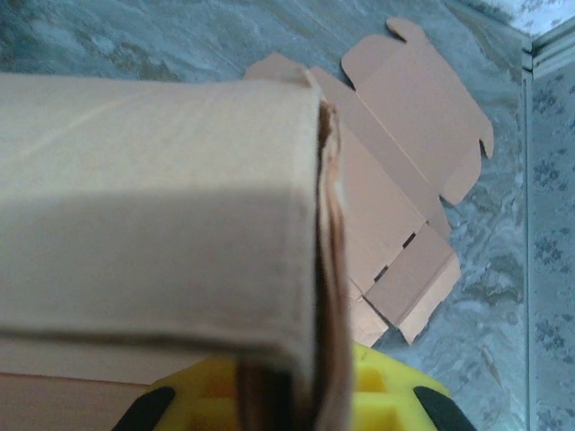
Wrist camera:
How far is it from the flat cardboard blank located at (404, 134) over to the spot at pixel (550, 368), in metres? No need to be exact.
0.37 m
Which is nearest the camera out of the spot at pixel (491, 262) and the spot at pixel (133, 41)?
the spot at pixel (133, 41)
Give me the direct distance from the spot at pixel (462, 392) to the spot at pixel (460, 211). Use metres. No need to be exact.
0.20 m
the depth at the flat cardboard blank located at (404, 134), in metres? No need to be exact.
0.37 m
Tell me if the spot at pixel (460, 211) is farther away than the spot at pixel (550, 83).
no
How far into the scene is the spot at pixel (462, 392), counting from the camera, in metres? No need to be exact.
0.37 m
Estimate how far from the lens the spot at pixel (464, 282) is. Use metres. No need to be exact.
0.39 m
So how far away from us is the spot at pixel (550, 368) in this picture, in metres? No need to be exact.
0.46 m
